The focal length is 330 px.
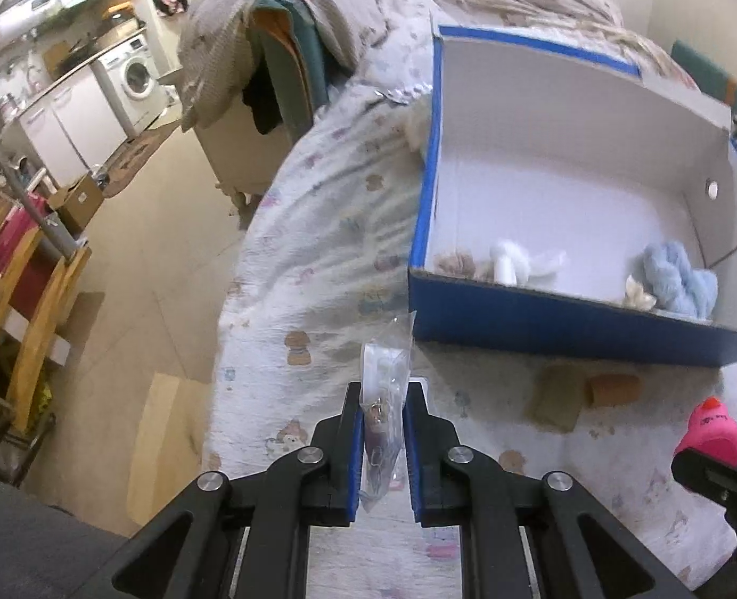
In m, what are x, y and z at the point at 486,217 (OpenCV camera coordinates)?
(0.104, -0.073, 0.272)

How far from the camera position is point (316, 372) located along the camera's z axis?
0.23 metres

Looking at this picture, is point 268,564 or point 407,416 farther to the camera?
point 407,416

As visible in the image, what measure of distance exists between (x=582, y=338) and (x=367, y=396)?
0.14 m

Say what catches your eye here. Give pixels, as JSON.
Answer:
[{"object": "thin clear bag", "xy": [385, 401]}]

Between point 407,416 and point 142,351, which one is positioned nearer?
point 407,416

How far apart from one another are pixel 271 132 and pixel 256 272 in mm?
605

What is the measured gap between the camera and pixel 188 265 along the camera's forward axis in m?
0.99

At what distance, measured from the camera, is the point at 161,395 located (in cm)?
59.6

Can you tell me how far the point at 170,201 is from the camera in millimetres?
1229

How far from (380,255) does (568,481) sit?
0.24 metres

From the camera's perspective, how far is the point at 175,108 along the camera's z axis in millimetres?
2057

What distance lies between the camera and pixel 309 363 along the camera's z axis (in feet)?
0.77

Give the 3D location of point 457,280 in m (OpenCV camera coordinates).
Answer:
(0.036, -0.008, 0.131)

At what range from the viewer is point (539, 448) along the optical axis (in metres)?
0.18

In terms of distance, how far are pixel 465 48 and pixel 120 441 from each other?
1.12 meters

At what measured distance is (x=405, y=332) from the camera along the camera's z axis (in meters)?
0.12
